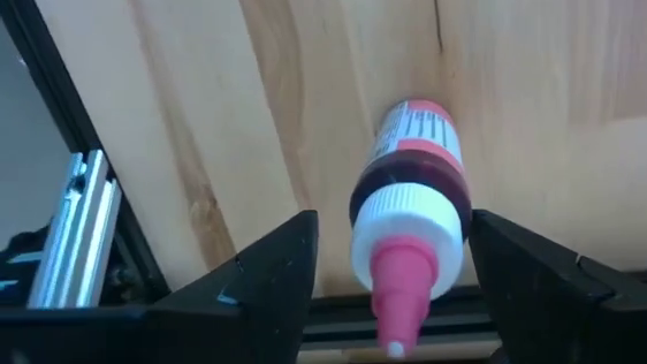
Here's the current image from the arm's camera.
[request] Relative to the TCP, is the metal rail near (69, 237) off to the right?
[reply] no
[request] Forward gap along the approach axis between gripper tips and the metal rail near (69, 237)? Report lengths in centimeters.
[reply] Around 6.0 cm forward.
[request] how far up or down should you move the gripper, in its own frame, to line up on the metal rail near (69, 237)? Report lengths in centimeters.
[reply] Move the gripper 3.9 cm down.
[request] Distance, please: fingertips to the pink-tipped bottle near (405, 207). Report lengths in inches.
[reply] Close to 1.0 in.
